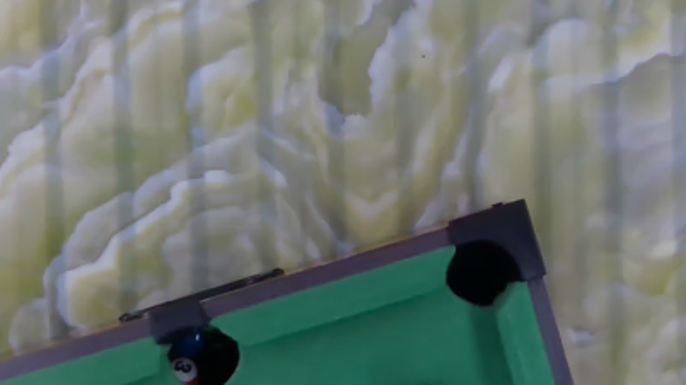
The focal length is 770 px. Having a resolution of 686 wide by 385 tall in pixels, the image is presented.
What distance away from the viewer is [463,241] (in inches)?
14.54

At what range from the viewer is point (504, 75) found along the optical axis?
0.441 metres

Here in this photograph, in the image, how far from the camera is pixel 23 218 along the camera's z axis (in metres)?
0.462

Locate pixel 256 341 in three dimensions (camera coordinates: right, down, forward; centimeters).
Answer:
(-4.2, 7.3, 38.0)

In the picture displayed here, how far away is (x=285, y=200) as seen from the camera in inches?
17.75

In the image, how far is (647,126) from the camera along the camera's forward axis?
0.435 m

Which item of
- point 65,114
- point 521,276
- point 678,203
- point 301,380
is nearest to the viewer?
point 521,276

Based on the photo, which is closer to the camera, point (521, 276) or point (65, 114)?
point (521, 276)

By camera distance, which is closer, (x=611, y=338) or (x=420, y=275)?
(x=420, y=275)

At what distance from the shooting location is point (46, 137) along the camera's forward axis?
46.2cm

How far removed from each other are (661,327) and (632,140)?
4.35 inches

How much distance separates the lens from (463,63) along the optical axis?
44.2cm

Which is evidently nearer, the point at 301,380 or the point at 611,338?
the point at 301,380

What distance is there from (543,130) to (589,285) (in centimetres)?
9.4

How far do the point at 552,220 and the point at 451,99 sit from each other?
0.300 feet

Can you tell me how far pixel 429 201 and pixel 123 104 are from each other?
18.4 centimetres

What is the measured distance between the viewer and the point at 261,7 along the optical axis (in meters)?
0.453

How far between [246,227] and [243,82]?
8.4 cm

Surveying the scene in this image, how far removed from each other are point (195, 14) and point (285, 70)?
61 millimetres

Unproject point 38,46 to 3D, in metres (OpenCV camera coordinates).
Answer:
(-0.173, -0.083, 0.463)

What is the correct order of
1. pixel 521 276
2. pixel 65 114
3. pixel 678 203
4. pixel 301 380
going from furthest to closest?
pixel 65 114
pixel 678 203
pixel 301 380
pixel 521 276

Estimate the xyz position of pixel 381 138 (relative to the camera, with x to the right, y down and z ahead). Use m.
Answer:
(0.022, -0.031, 0.446)

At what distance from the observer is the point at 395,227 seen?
0.445 metres
